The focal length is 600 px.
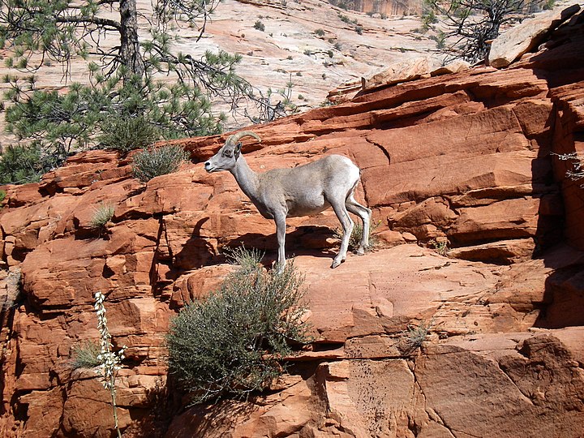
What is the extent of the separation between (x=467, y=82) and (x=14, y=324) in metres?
9.70

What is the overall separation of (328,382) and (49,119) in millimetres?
13572

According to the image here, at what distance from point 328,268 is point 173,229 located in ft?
10.2

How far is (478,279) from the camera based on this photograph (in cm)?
810

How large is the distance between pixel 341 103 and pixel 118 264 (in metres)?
6.50

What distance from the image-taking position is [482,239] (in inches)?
359

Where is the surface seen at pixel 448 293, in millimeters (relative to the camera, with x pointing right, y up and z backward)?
(2014, -957, -7703)

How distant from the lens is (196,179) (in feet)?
38.3

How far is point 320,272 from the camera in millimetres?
8969

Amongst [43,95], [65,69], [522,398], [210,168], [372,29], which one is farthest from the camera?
[372,29]

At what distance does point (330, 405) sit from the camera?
22.8ft

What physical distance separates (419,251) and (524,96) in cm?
344

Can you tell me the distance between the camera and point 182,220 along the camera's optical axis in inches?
419

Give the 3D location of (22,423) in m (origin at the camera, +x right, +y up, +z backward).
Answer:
(-4.75, -3.61, -10.52)

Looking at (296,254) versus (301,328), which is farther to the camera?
(296,254)

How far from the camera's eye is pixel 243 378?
7.67m

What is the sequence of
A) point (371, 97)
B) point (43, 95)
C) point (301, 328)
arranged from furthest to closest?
point (43, 95) > point (371, 97) > point (301, 328)

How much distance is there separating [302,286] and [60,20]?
1419 cm

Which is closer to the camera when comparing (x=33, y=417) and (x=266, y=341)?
(x=266, y=341)

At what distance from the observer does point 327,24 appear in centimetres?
4369

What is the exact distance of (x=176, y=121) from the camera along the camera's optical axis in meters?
18.3

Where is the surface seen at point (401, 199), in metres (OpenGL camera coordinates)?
(1.88, 0.33, -10.27)

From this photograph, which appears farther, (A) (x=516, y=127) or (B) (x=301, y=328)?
(A) (x=516, y=127)
